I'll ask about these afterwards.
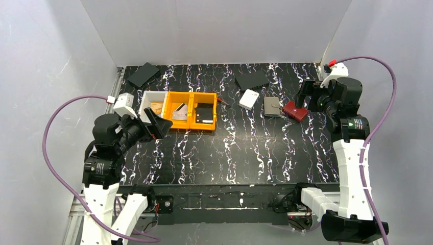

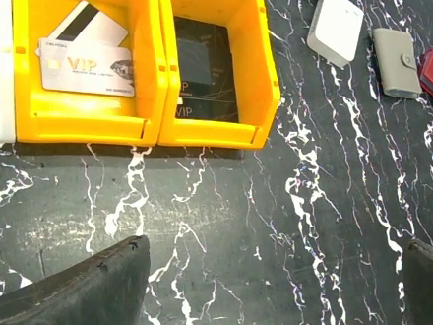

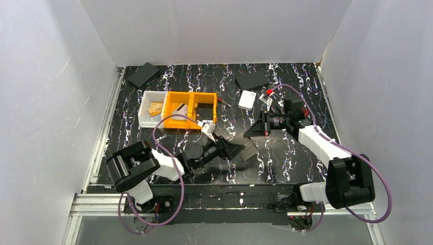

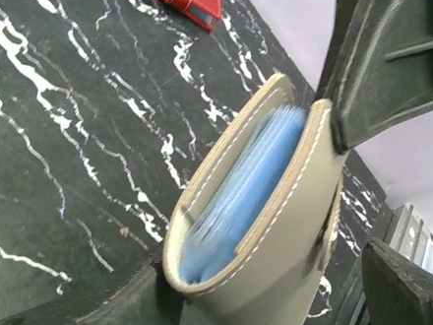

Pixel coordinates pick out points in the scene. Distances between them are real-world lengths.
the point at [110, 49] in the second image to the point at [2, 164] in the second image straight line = 158 mm.
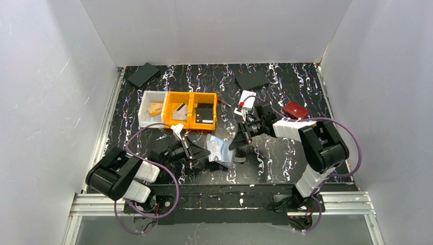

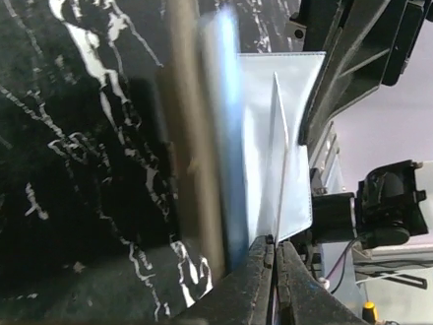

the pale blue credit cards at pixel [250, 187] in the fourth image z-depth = 121 mm.
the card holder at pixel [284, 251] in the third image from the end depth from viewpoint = 118 mm.
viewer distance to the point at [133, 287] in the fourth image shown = 98 mm.
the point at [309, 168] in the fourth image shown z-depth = 120 mm.
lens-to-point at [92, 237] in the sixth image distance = 207 mm.
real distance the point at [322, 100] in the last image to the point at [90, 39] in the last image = 120 mm.
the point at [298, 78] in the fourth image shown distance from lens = 598 mm.
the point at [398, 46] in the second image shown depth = 651 mm.
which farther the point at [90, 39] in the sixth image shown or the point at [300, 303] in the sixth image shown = The point at [90, 39] in the sixth image shown.
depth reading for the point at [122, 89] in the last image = 245 mm.
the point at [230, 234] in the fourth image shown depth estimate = 115 mm.
